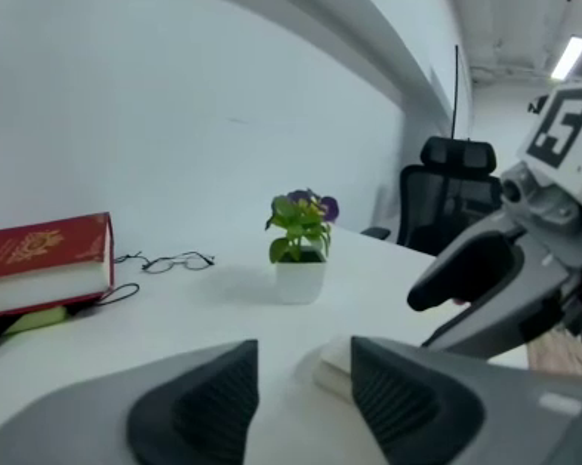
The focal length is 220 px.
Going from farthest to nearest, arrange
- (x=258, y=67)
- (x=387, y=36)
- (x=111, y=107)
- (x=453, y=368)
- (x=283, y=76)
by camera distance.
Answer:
1. (x=387, y=36)
2. (x=283, y=76)
3. (x=258, y=67)
4. (x=111, y=107)
5. (x=453, y=368)

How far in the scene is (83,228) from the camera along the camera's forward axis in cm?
25.4

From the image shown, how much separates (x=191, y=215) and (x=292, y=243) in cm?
27.5

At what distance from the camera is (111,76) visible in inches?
10.63

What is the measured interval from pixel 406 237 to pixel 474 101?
3150 mm

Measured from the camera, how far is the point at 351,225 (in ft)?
3.206

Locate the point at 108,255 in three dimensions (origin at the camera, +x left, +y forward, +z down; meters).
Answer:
(0.265, 0.272, 0.033)

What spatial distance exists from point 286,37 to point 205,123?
1.093ft

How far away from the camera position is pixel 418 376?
0.215 ft

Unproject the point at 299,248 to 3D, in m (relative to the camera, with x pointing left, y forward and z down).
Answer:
(-0.012, 0.307, 0.022)

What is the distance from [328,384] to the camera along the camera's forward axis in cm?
18.0

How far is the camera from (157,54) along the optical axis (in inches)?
12.09

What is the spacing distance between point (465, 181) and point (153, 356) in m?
1.149

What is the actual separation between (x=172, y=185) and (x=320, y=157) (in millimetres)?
467

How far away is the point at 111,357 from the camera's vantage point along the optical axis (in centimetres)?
17.8

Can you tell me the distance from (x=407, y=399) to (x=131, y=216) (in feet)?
1.533

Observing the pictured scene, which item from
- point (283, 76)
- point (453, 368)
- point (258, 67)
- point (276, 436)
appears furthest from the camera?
point (283, 76)

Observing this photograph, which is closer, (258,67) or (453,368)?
(453,368)

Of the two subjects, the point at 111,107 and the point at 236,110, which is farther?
the point at 236,110

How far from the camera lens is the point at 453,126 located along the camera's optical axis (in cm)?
92.5

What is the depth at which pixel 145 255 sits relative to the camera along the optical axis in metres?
0.399

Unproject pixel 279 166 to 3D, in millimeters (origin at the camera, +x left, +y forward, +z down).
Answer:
(32, 594, -180)

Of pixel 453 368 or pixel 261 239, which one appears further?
pixel 261 239
